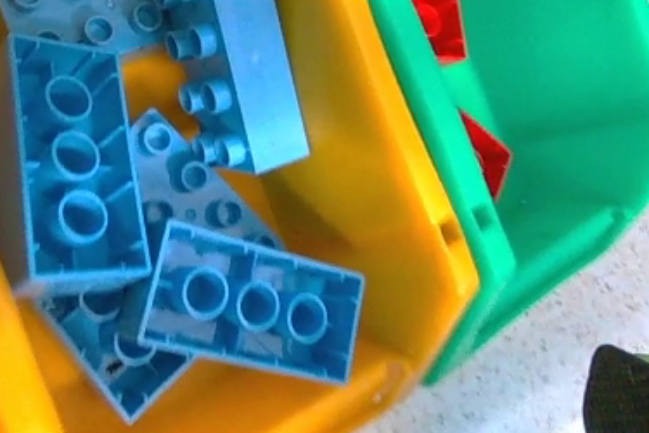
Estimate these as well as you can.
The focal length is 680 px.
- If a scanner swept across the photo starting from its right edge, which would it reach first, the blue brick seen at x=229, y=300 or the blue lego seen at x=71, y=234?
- the blue brick
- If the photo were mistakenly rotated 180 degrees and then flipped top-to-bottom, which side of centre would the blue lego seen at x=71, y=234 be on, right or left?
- right
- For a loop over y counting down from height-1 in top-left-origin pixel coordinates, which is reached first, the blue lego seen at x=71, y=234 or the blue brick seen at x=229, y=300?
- the blue brick
